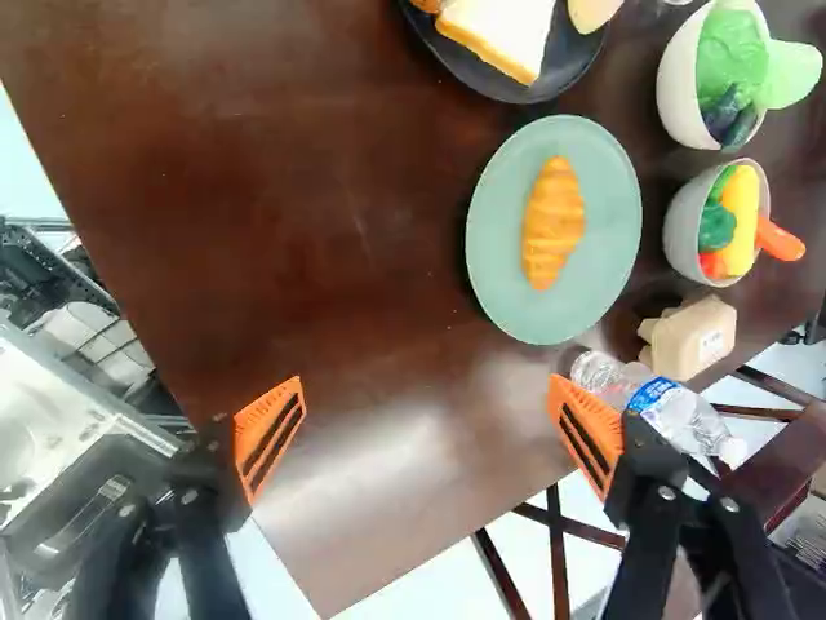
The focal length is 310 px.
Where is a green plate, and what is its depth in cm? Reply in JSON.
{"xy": [497, 247], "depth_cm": 35.5}
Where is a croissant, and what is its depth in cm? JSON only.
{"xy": [554, 224], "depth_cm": 33.1}
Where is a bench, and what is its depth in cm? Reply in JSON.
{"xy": [195, 233], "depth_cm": 25.3}
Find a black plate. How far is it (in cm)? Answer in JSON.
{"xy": [568, 67], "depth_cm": 32.7}
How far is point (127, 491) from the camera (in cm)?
49.1
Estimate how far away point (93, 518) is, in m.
0.471
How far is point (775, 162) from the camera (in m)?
0.511
